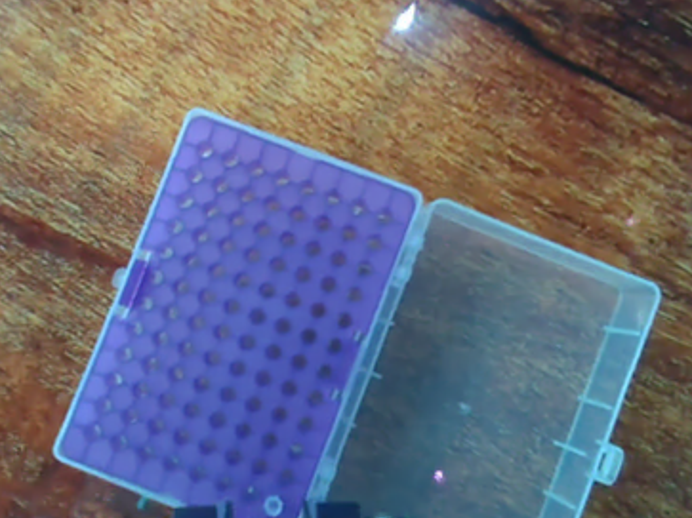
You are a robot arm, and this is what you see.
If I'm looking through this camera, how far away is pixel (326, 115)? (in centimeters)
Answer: It's 32.7 centimeters away.
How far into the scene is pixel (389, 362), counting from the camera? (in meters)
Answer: Depth: 0.318 meters.
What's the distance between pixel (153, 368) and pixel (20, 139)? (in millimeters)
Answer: Roughly 113 millimeters.
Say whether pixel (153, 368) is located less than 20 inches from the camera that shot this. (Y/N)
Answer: Y
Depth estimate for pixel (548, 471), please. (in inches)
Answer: 12.5 inches or so.
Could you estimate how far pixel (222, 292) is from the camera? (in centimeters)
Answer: It's about 27.5 centimeters away.
